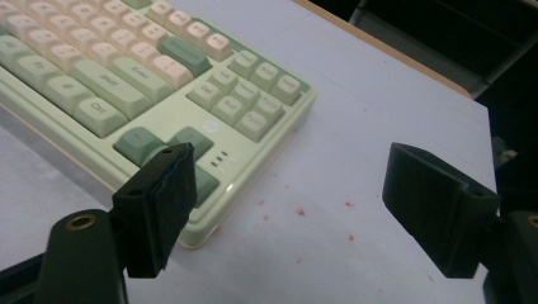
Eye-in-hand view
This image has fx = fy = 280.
> Is the ctrl key at <95, 114> or the keyboard the nearer one?
the ctrl key
> Tell me if the ctrl key at <95, 114> is wider than 1.3 inches. Answer yes or no.
no
